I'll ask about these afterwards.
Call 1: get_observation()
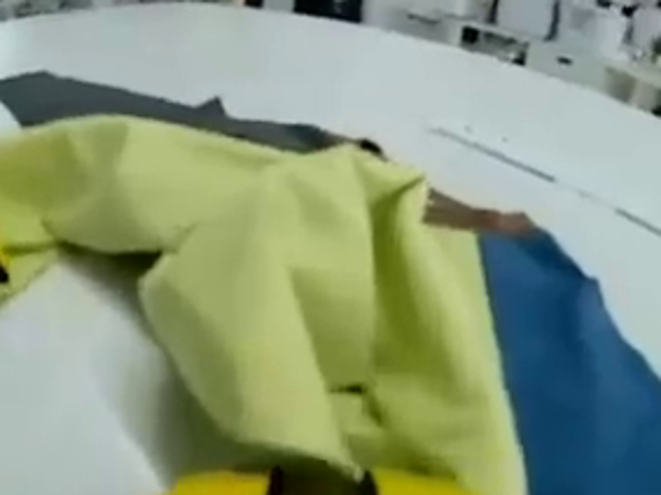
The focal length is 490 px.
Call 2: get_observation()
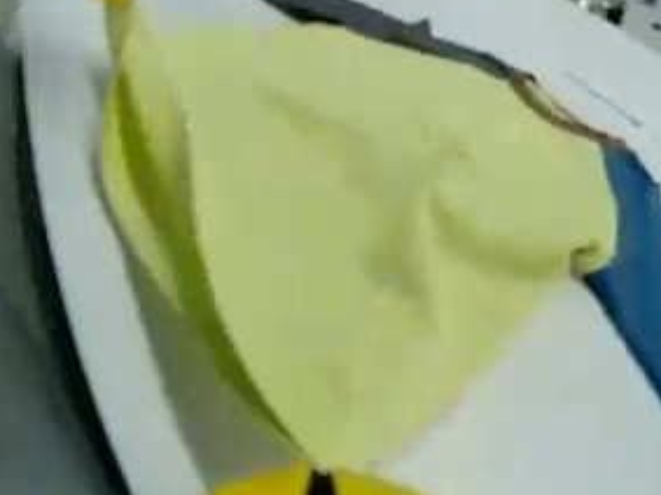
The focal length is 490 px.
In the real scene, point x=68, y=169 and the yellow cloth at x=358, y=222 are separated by 172 mm, point to point.
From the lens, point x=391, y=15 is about 554 mm away.
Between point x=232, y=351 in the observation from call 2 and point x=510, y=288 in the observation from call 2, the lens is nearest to point x=232, y=351 in the observation from call 2.
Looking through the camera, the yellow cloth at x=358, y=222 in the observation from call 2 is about 260 mm away.
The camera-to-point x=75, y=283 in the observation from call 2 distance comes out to 202 mm.
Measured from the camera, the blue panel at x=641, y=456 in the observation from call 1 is 124 mm away.
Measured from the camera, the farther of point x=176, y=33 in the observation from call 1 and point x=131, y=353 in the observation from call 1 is point x=176, y=33 in the observation from call 1.
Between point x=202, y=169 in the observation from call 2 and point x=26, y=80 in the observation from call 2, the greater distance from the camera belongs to point x=26, y=80 in the observation from call 2.
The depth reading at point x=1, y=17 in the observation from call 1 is 3957 mm.
